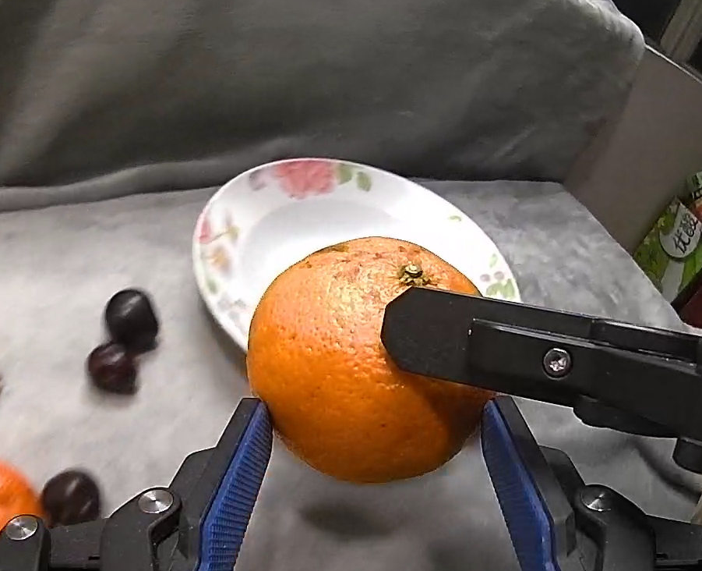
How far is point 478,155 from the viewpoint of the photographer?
15.62 inches

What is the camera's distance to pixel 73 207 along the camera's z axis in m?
0.25

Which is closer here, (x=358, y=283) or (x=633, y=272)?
(x=358, y=283)

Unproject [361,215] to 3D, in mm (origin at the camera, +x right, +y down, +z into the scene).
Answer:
(7, -44, 303)

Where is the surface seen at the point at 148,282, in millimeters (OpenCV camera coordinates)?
(-105, -1, 233)

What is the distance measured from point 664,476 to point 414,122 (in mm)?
301

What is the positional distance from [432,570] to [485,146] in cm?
33.7

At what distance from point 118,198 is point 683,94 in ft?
2.05

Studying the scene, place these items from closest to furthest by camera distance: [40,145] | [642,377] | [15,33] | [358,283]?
1. [642,377]
2. [358,283]
3. [15,33]
4. [40,145]

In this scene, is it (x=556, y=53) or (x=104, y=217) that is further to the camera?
(x=556, y=53)

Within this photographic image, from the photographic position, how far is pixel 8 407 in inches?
6.42

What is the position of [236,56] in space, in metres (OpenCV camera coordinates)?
(-0.067, -0.131, 0.248)

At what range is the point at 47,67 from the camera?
206 mm

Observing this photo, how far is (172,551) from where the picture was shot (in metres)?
0.07

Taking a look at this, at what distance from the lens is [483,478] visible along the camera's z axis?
20.5cm

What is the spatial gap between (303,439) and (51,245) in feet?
0.67

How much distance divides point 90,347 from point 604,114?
480 mm

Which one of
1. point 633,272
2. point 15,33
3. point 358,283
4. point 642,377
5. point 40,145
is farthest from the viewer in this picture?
point 633,272

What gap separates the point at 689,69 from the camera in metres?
1.45

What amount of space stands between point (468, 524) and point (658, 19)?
1967 mm

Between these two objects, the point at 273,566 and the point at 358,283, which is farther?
the point at 273,566

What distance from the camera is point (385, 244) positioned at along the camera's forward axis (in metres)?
0.13

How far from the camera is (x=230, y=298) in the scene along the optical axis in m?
0.21
